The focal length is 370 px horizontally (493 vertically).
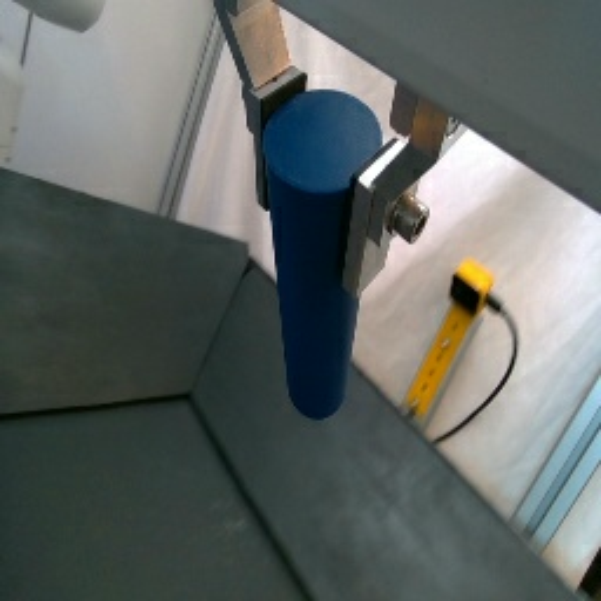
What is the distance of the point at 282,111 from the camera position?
132 mm

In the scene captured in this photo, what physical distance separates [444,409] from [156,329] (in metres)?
0.44

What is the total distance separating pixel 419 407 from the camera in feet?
1.76

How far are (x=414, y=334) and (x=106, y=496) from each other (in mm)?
448

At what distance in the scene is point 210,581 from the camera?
0.37m

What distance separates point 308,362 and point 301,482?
32.5cm

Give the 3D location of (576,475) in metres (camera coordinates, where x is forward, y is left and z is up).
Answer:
(0.421, -0.327, -0.150)

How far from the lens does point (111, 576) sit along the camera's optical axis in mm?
327

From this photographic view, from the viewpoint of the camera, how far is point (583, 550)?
43.2 cm

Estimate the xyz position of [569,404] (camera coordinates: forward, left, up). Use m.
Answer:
(0.460, -0.349, -0.097)

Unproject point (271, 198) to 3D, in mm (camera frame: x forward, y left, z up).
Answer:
(130, 8, 28)

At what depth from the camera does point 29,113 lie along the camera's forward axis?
0.79 m

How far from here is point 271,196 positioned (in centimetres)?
13.0

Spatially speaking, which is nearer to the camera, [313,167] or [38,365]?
[313,167]

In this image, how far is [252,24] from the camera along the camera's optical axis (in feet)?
0.38

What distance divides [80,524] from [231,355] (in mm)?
277

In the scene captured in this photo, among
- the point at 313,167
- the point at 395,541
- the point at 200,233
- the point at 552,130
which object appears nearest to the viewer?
the point at 552,130

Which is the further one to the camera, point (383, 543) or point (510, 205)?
point (510, 205)

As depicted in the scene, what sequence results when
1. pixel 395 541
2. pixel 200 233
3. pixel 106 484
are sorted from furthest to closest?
1. pixel 200 233
2. pixel 395 541
3. pixel 106 484

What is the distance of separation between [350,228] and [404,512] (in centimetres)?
39.1

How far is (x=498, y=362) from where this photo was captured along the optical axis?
1.700 ft

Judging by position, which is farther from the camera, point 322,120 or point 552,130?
point 322,120
